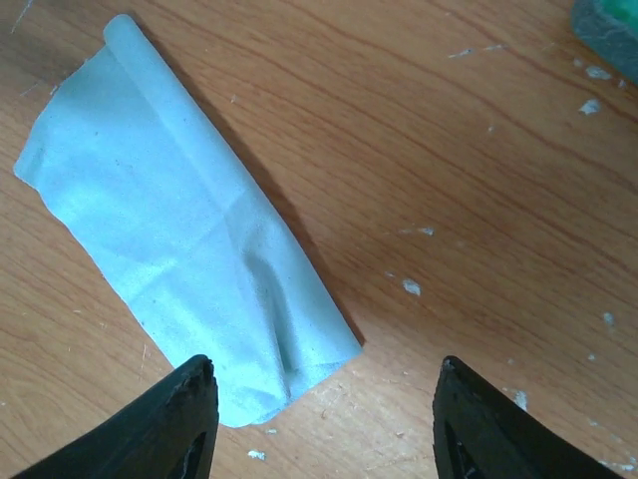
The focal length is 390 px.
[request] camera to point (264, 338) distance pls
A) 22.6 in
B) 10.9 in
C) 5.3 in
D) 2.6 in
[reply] C
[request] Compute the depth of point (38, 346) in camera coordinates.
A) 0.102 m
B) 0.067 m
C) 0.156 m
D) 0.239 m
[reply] C
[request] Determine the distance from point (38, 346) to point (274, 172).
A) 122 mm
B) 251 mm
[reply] A
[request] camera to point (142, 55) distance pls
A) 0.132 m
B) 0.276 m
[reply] A
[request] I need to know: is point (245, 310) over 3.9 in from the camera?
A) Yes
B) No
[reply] A
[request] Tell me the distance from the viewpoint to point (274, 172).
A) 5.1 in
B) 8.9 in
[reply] A
